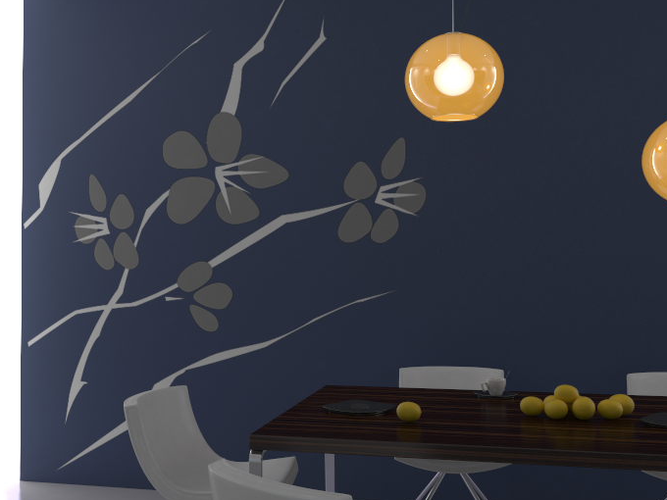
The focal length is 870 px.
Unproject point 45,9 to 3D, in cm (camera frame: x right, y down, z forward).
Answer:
(-178, -149, 525)

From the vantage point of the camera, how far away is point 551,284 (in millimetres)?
4613

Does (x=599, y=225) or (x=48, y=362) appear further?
(x=48, y=362)

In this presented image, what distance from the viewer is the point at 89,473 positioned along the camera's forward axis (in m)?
5.15

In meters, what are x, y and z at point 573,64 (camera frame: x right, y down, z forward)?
(1.25, -0.97, 4.60)

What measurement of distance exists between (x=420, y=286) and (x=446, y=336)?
0.30m

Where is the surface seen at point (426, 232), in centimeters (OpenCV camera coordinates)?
(50, -9, 475)

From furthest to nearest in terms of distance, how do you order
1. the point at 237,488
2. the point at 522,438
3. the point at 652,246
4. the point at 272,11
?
the point at 272,11
the point at 652,246
the point at 522,438
the point at 237,488

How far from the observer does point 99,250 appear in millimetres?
5156

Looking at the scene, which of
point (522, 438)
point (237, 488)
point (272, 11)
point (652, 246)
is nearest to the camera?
point (237, 488)

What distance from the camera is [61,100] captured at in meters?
5.22

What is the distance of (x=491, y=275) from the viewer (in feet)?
15.3

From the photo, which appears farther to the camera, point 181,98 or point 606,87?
point 181,98

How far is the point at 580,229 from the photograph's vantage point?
4.59 metres

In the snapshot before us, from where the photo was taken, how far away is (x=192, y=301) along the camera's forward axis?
16.5 ft

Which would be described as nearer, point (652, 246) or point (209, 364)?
point (652, 246)

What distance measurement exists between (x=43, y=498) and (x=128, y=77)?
2.48m

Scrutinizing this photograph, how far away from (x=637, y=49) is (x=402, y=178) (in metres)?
1.37

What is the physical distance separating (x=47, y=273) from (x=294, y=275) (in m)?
1.56

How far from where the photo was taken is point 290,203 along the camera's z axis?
4909mm

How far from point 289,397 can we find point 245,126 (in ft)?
5.12

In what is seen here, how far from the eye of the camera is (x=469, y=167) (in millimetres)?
4704

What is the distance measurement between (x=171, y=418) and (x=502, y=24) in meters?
2.70
